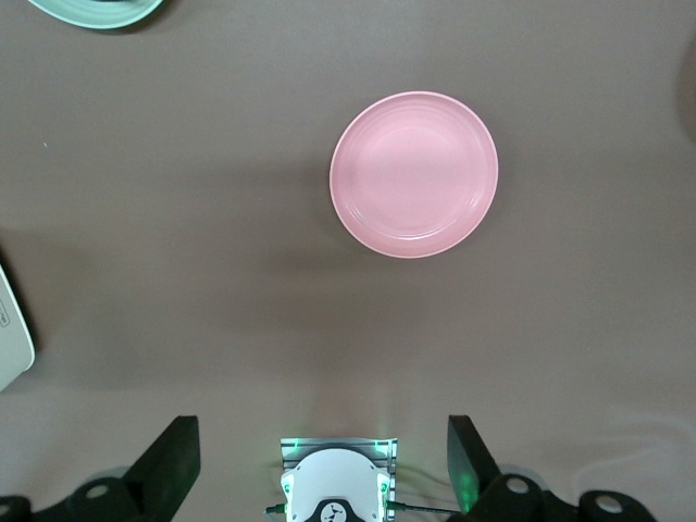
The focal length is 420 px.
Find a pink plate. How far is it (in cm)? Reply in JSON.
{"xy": [414, 165], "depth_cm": 51.0}
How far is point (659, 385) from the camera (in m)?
0.661
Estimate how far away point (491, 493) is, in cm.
10.3
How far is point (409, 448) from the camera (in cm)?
71.0
